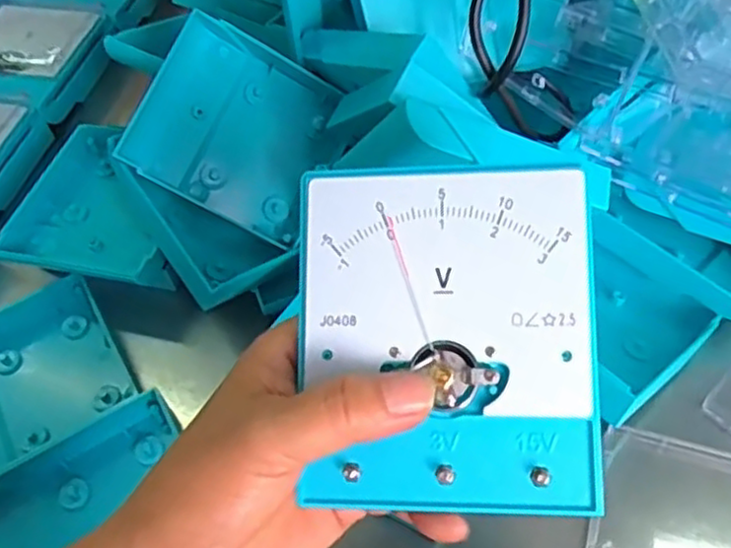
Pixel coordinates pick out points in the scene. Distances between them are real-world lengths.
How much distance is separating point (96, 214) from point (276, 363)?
10.86 inches

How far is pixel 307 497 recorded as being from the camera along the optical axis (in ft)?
0.78

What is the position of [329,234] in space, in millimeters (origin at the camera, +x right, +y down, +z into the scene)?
(-12, -14, 241)

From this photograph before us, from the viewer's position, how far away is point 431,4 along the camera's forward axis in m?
0.40

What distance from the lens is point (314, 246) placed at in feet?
0.79

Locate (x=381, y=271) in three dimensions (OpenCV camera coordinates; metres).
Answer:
(0.005, -0.001, 0.238)

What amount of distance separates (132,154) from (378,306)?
224 millimetres

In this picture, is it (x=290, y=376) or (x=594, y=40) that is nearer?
(x=290, y=376)

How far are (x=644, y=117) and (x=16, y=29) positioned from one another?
1.586 feet

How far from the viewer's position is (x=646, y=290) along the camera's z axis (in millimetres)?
405

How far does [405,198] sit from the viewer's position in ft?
0.78

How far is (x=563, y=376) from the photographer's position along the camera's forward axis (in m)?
0.22

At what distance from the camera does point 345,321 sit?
237 millimetres

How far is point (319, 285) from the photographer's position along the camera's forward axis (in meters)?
0.24

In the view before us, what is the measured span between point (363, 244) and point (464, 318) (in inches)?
1.65

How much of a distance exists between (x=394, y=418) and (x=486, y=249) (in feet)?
0.20

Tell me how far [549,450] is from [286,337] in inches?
3.75

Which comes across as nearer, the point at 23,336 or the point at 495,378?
the point at 495,378

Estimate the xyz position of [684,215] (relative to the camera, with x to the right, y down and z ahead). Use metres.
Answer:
(0.186, -0.034, 0.407)

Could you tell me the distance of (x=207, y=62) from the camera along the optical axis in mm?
414

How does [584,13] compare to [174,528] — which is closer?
[174,528]
